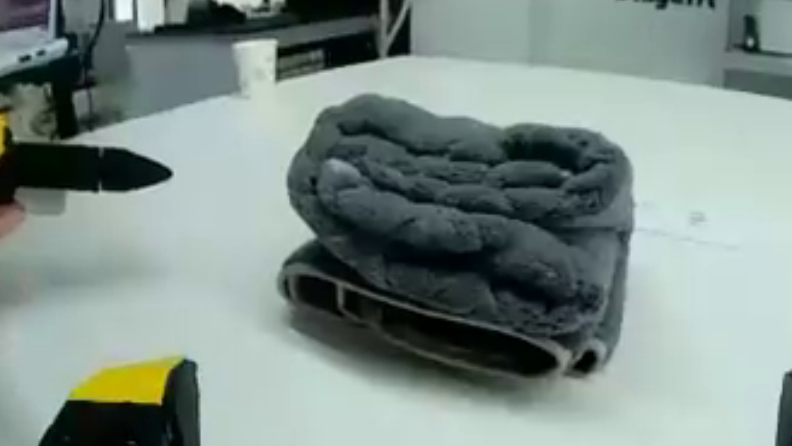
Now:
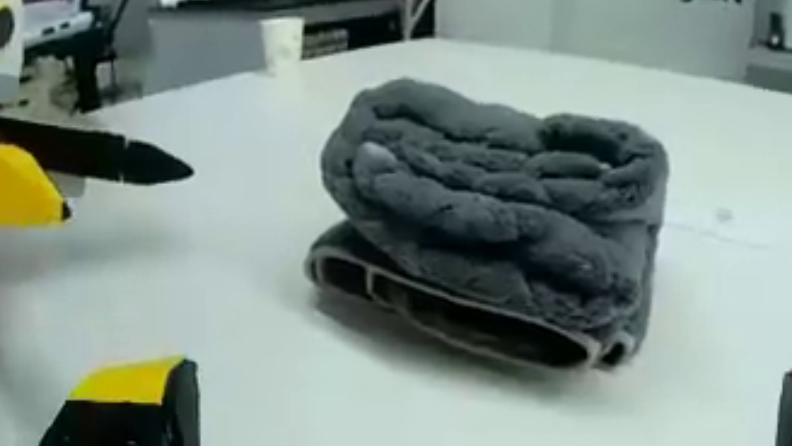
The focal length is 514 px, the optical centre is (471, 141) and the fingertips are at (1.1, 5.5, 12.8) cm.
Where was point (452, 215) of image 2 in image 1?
[415, 228]
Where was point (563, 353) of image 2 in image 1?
[534, 361]
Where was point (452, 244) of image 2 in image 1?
[418, 257]
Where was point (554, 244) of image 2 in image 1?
[517, 253]
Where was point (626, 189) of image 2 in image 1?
[588, 195]
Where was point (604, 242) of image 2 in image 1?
[569, 249]
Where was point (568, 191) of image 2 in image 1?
[530, 200]
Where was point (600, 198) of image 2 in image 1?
[562, 206]
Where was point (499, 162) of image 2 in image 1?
[461, 174]
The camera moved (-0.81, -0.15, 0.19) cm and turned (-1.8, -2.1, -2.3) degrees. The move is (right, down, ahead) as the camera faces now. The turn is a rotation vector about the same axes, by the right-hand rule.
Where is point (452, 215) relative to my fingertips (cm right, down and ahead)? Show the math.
Match in image 1: (415, 228)
Lens distortion: small
Without the rotation = (415, 228) rotated by (1.8, 2.1, 2.3) degrees = (431, 209)
Parallax in x = 431 - 452 = -21 px
Pixels from centre = 431 - 471 = -40 px
Depth = (focal length * move right - pixels from centre * move ahead) / parallax = (514 * (-0.81) - (-40) * 0.19) / (-21) = (-416.34 - (-7.6)) / (-21) = -408.74 / (-21) = 19.5 cm
Right of the camera = (x - centre x) * depth / focal length = (452 - 471) * 19.5 / 514 = -0.7 cm
Down from the camera = (y - centre y) * depth / focal length = (215 - 141) * 19.5 / 514 = 2.8 cm
Offset = (right, down, depth) - fingertips = (-0.7, 2.8, 19.5) - (1.1, 5.5, 12.8) = (-1.8, -2.7, 6.7) cm
Is that point where the fingertips would close? no
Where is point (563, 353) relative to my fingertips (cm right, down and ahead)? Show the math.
Match in image 1: (534, 361)
Lens distortion: too large to triangulate
Depth ≈ 19.3 cm
Right of the camera ≈ 3.7 cm
Down from the camera ≈ 8.6 cm
Offset = (right, down, depth) - fingertips = (3.7, 8.6, 19.3) - (1.1, 5.5, 12.8) = (2.6, 3.1, 6.5) cm
Is that point where the fingertips would close? no
